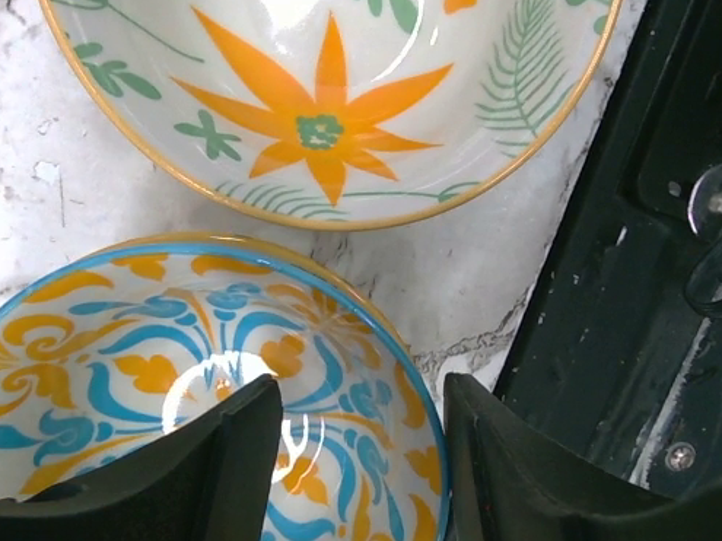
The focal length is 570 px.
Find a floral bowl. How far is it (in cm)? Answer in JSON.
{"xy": [320, 92], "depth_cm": 15.9}
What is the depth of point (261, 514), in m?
0.12
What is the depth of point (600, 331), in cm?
21.0
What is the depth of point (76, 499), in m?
0.07
